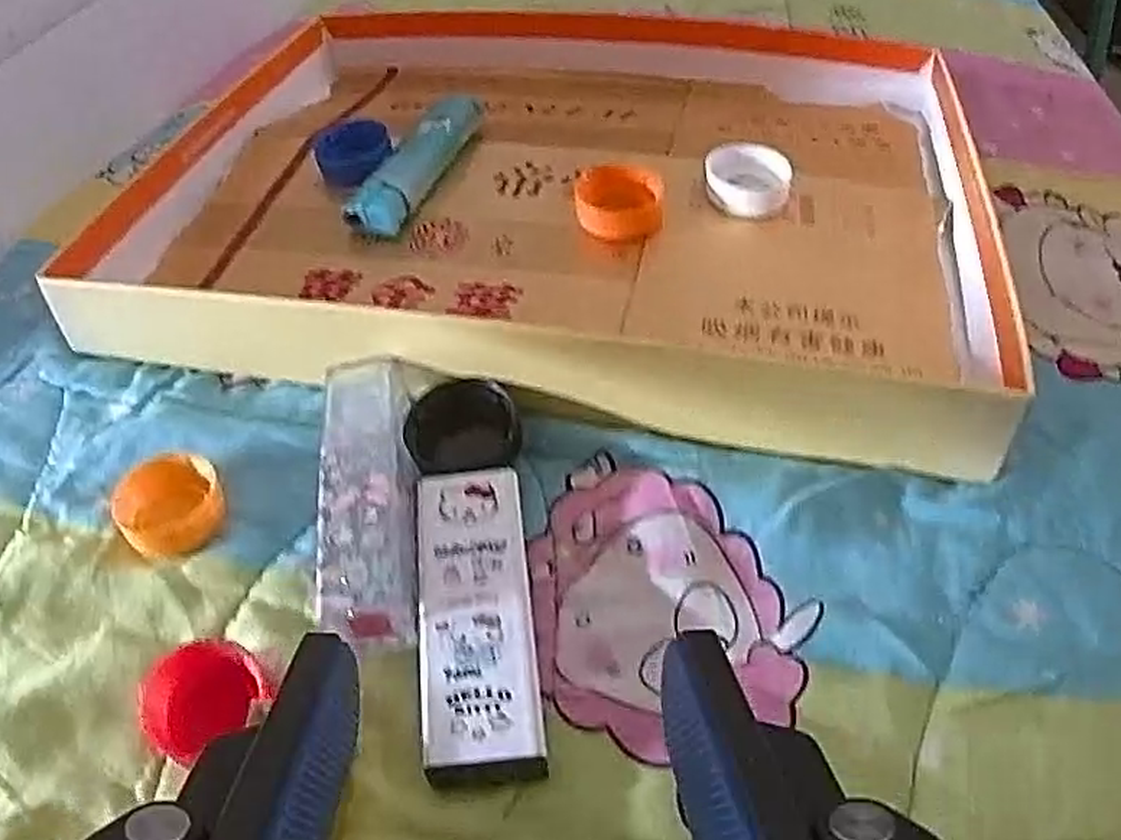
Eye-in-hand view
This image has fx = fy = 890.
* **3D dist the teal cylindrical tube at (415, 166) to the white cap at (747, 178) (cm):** 12.3
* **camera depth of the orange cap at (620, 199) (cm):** 30.7
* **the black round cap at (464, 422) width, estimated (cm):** 3.1
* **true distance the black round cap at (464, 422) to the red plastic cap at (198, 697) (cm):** 9.8
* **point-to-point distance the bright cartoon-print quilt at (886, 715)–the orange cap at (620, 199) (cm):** 20.0
